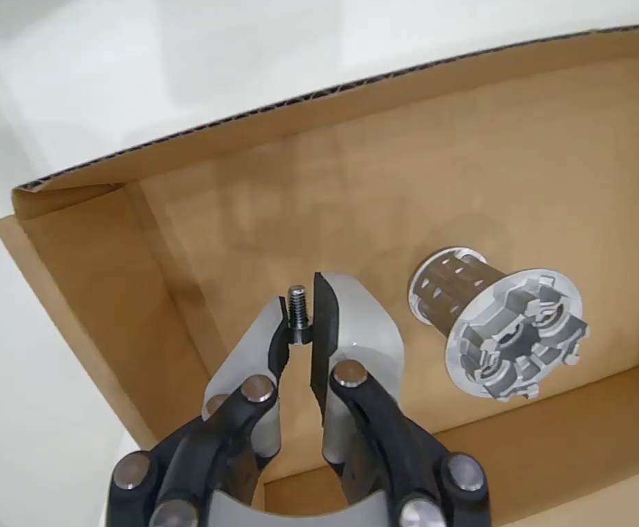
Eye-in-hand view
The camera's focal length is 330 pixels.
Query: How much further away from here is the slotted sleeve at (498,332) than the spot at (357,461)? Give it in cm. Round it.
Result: 4 cm
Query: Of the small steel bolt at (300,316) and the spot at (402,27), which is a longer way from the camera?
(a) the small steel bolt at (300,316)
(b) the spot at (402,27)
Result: b
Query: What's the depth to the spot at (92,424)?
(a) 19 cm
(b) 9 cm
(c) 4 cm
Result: a
